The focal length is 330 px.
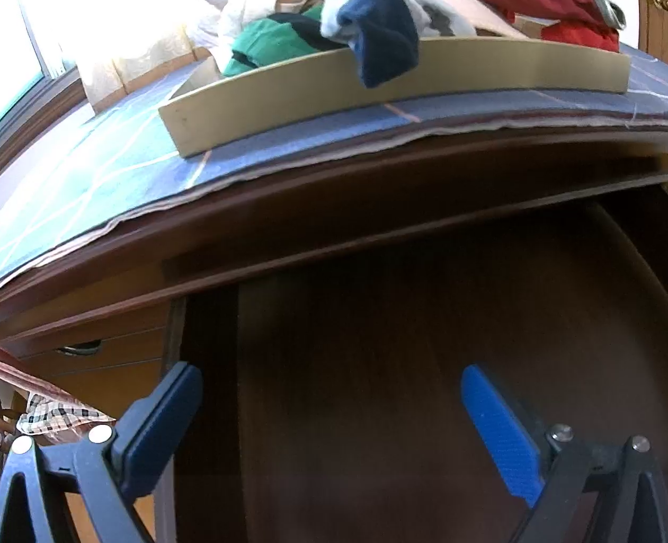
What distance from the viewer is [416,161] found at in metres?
0.115

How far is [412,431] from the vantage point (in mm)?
182

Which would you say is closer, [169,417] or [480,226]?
[169,417]

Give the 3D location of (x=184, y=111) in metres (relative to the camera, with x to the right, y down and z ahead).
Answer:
(-0.070, -0.075, 0.127)

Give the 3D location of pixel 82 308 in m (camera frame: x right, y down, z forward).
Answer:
(-0.156, 0.022, 0.156)

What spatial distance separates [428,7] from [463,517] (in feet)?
0.955

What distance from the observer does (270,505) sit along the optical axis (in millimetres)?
161

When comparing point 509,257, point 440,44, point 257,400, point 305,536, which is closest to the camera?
point 440,44

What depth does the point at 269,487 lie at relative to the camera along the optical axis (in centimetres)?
17.0

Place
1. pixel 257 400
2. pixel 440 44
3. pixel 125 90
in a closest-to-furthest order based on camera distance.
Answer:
1. pixel 440 44
2. pixel 257 400
3. pixel 125 90

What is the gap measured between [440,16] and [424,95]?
0.055 meters

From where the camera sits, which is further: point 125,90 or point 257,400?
point 125,90

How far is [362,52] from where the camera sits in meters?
0.089

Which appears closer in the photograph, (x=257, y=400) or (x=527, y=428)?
(x=527, y=428)

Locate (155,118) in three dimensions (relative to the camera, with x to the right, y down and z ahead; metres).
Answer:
(-0.160, -0.138, 0.237)

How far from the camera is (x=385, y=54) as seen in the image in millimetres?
90

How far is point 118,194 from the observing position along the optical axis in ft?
0.452

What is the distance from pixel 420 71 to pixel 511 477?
0.544ft

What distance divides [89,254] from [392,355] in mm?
196

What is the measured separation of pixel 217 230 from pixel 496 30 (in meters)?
0.214

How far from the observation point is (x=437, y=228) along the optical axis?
0.156 meters

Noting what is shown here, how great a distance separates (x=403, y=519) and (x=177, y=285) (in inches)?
7.31

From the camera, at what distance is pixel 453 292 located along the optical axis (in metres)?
0.243
